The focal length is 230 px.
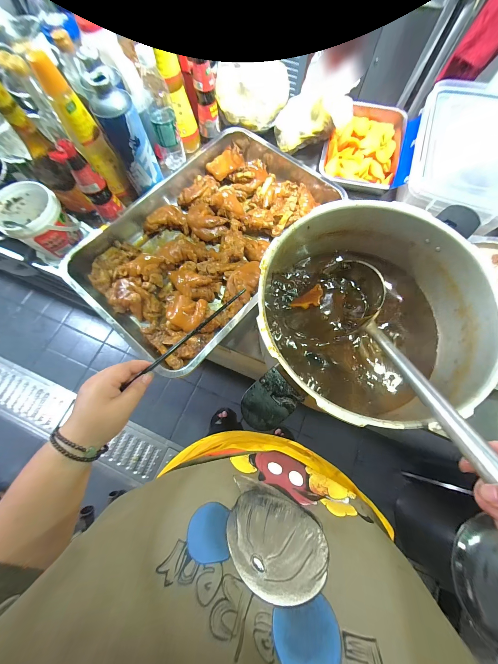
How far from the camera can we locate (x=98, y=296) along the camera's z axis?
1.746 feet

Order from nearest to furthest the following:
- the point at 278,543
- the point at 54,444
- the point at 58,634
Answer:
the point at 58,634 < the point at 278,543 < the point at 54,444

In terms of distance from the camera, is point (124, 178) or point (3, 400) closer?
point (124, 178)

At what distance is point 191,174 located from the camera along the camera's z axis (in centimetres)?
61.0

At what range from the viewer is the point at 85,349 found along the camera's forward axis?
4.339 ft

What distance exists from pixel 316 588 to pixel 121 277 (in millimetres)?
579

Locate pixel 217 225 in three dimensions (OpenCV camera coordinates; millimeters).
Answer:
(-76, -257, 554)

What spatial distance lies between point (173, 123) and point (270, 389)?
0.670m

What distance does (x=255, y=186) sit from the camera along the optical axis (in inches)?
23.56

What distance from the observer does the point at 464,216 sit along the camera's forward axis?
369 millimetres

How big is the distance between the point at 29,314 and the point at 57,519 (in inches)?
59.72

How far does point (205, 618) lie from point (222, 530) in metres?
0.045

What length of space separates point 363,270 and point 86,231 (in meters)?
0.668

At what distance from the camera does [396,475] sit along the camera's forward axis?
115.9 cm

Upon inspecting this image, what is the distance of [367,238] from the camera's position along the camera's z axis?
0.423 m

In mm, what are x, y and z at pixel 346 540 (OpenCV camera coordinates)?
(77, 165, 181)

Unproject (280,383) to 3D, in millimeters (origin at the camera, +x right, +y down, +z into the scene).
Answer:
(41, 67, 300)

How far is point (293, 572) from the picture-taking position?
0.518ft

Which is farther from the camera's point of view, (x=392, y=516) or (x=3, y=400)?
(x=3, y=400)

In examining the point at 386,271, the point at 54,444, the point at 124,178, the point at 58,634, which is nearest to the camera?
the point at 58,634

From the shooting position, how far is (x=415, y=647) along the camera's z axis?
134mm

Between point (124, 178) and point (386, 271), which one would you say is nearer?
point (386, 271)

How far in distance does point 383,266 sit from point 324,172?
34.1cm
